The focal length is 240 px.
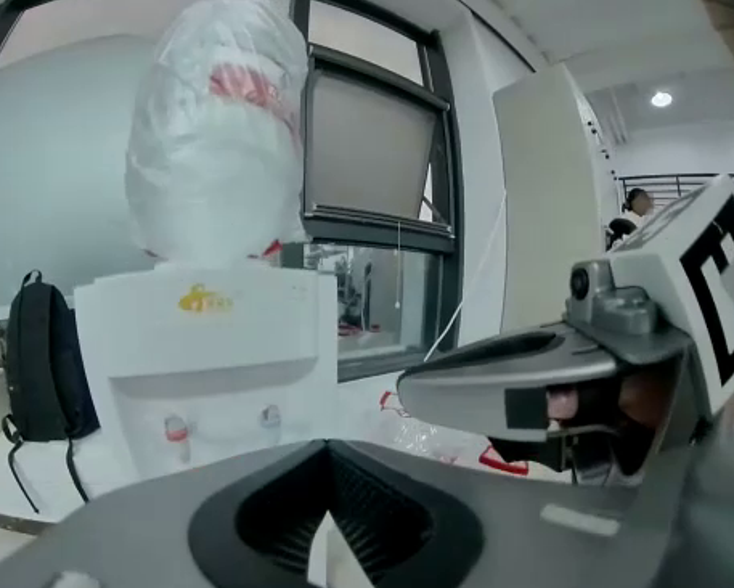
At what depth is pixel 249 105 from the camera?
25.1 centimetres

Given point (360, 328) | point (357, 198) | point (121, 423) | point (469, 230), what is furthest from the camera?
point (360, 328)

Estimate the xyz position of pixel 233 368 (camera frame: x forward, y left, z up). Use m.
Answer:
(0.256, 0.161, -0.090)

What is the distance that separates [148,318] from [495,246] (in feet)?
4.36

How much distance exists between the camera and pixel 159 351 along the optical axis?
0.18 metres

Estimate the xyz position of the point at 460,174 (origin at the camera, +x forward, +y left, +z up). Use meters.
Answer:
(1.299, -0.530, 0.671)

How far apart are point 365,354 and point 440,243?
0.72m

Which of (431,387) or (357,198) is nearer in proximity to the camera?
(431,387)

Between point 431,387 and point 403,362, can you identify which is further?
point 403,362

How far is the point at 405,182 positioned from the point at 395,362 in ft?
3.17

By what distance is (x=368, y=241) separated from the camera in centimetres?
105.7

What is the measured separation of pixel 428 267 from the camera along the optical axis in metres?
1.51

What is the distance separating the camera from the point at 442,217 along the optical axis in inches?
53.76

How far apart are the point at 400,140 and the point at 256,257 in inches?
49.25

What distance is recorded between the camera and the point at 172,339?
0.19 meters

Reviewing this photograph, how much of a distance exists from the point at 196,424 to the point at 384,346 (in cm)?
133.0

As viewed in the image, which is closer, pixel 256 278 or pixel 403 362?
pixel 256 278

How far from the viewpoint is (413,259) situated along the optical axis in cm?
148.0

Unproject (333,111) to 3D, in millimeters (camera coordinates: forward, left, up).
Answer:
(1009, 129, 861)

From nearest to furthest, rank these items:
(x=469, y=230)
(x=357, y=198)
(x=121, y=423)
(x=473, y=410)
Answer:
1. (x=473, y=410)
2. (x=121, y=423)
3. (x=357, y=198)
4. (x=469, y=230)

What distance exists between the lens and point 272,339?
24.9cm

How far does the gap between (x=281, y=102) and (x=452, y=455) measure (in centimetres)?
98.1

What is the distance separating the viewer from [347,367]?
1.08 metres
